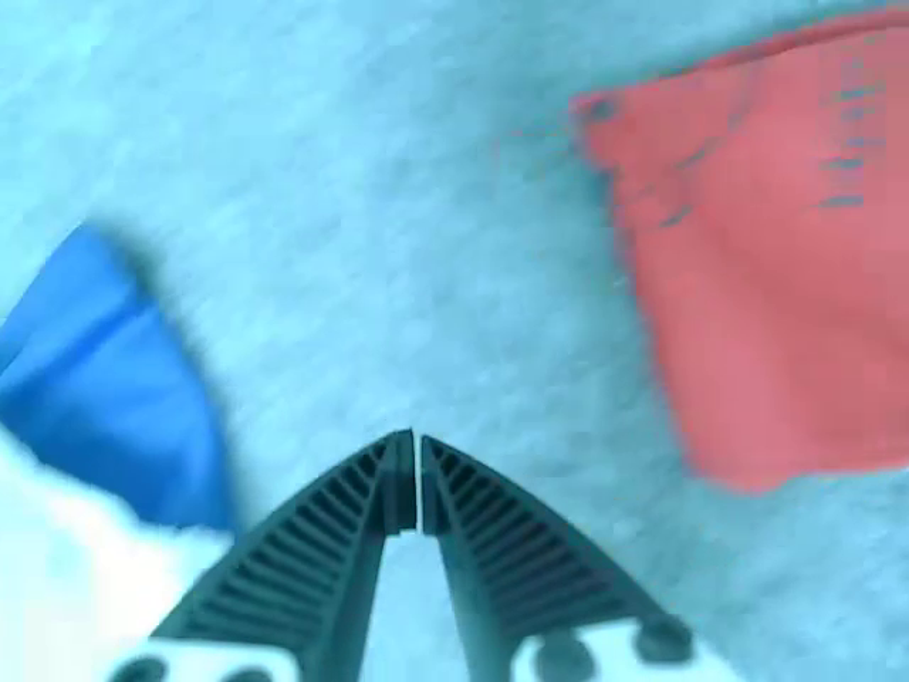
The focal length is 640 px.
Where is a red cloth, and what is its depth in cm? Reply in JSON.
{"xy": [759, 164], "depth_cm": 23.9}
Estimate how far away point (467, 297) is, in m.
0.255
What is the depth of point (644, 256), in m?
0.246
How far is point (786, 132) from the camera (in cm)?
23.6
